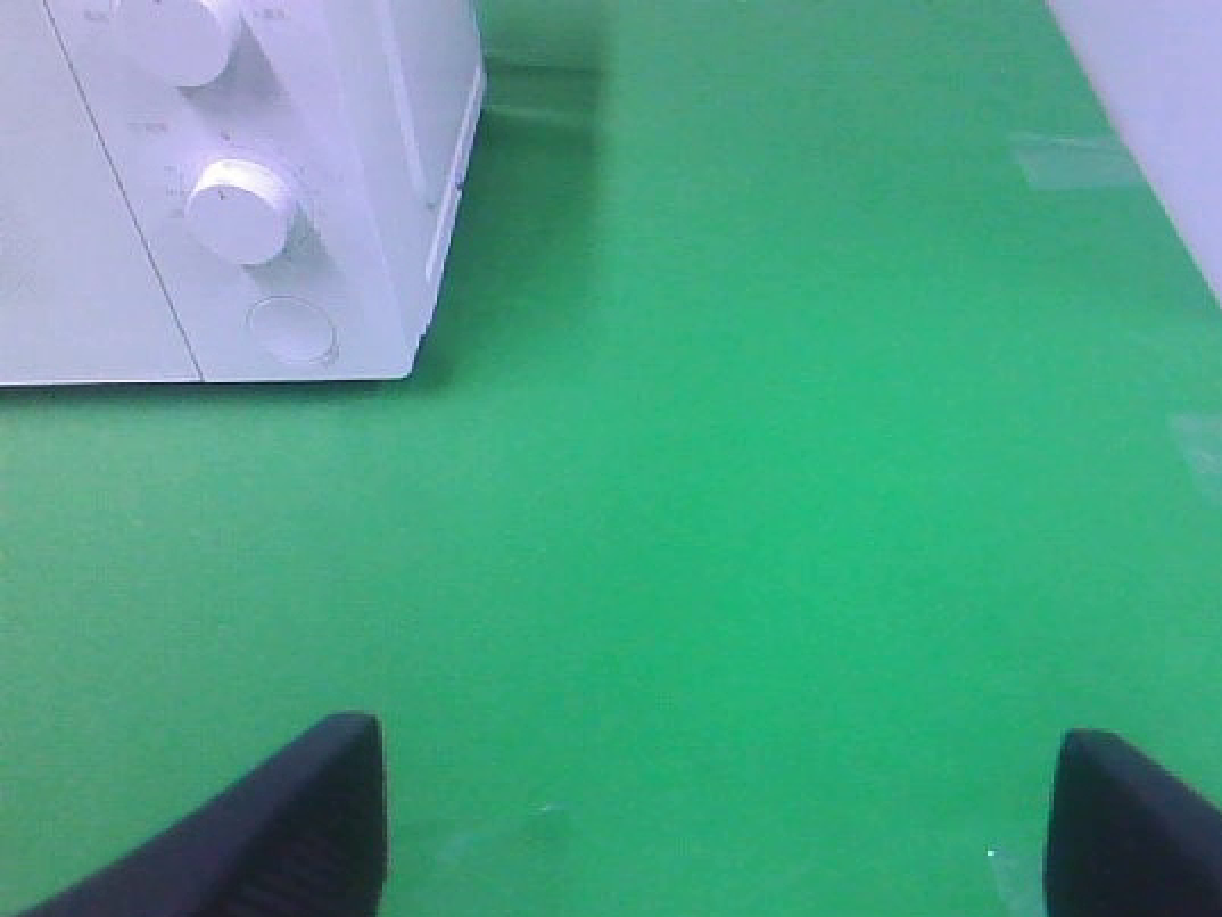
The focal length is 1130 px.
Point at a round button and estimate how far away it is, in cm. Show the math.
Location: (178, 39)
Opposite edges: (124, 44), (235, 44)
Size in the image = 235 - 124 = 111 px
Physical size ≈ 3.6 cm
Distance = focal length * physical size / size in the image = 1130 * 3.6 / 111 = 36.6 cm
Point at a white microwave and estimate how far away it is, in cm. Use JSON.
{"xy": [235, 171], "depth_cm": 42.4}
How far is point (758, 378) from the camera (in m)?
0.535
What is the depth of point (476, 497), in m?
0.481
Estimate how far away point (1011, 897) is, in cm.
36.9
